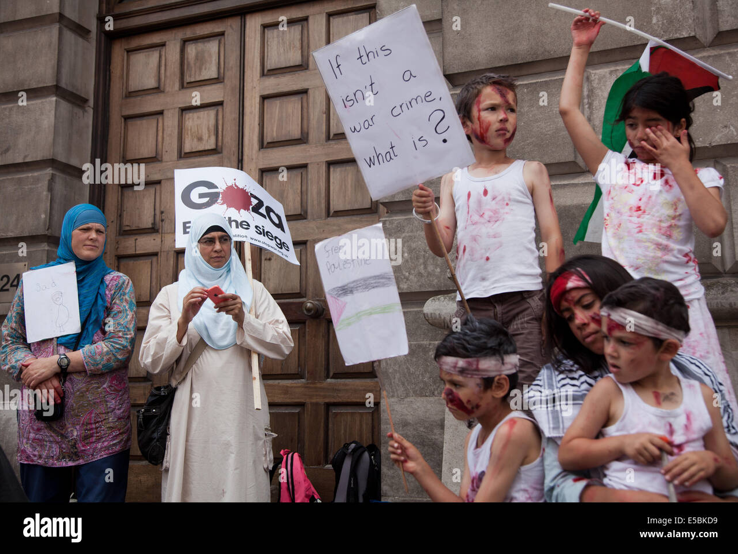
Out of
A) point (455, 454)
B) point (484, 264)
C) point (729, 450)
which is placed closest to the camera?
point (729, 450)

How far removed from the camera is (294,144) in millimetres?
5521

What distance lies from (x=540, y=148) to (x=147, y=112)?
349 cm

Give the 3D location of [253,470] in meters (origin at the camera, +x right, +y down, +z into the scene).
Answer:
(-0.60, 1.01, 3.60)

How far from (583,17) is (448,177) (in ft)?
3.08

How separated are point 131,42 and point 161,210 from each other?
1628 millimetres

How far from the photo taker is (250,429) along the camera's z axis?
3.66 metres

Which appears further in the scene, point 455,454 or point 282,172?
point 282,172

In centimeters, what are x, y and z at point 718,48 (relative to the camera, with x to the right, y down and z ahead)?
(205, -134, 405)

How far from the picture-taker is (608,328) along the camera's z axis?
7.00ft

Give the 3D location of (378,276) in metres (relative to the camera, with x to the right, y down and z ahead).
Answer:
(0.04, 0.00, 2.87)

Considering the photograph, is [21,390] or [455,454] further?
[21,390]

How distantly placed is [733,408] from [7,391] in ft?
17.1

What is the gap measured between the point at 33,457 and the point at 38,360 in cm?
51

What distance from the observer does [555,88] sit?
4.37 metres

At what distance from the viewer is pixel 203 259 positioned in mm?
3834

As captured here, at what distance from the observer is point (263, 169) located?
5.57m

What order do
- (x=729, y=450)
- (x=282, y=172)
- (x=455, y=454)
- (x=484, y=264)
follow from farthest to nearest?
1. (x=282, y=172)
2. (x=455, y=454)
3. (x=484, y=264)
4. (x=729, y=450)

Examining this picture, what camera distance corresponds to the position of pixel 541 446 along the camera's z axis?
227 cm

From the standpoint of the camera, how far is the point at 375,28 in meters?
3.09

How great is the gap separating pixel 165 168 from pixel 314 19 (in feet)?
5.80

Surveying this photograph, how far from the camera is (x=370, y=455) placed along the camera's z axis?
446 cm

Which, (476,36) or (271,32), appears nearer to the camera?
(476,36)
